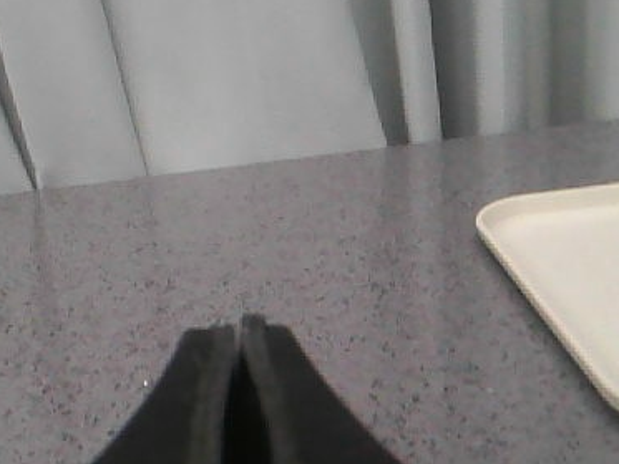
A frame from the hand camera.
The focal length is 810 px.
Question: I'd like the distance from the camera to pixel (263, 317). (in cm)
Answer: 39.1 cm

Question: Depth estimate for pixel (604, 88), please. (in cm)
Answer: 65.4 cm

Question: Give me the range from the camera to pixel (535, 27). (in cm)
Answer: 65.2 cm

Question: Pixel (520, 19) and pixel (236, 410): which one is nearer to the camera?
Answer: Pixel (236, 410)

Question: dist pixel (604, 88) to pixel (263, 317)? (in cm)
Answer: 39.4 cm

Question: What's the depth to pixel (224, 2)? (in cm)
Answer: 59.1 cm

Question: Please verify whether the lens is less than 110 cm from pixel (83, 68). Return a boolean.
Answer: True

